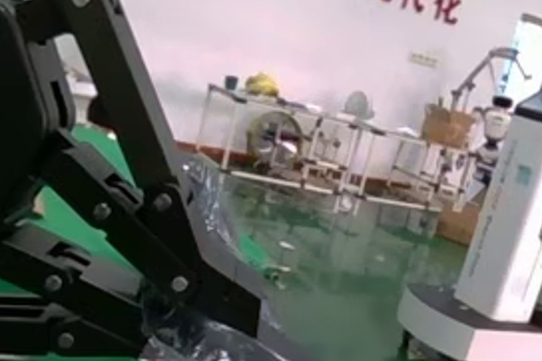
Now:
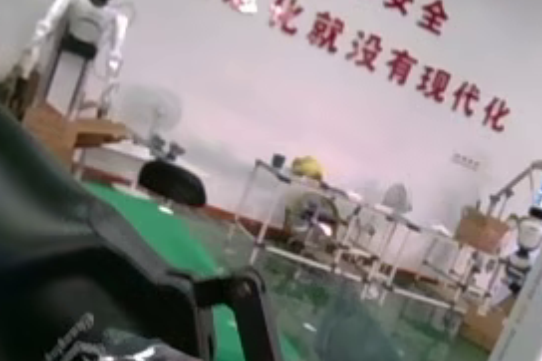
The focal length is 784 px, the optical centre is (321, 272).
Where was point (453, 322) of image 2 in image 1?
[430, 223]
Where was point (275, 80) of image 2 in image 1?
[217, 0]
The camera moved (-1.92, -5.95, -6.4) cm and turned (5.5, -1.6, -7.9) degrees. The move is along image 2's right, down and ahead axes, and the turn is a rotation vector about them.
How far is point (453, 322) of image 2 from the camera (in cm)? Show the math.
Same point in image 1: (430, 223)
Lens distortion: small
Without the rotation = (430, 223) rotated by (-5.5, 1.6, 7.9) degrees = (453, 315)
Disparity in y = 315 - 322 = -7 px, too small to triangulate
Depth by eye ≈ 653.7 cm
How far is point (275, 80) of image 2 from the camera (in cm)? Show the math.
Same point in image 1: (217, 0)
Lens distortion: small
Without the rotation = (217, 0) rotated by (-5.5, 1.6, 7.9) degrees = (274, 72)
Disparity in y = 72 - 80 = -8 px, too small to triangulate
Depth by eye ≈ 671.3 cm
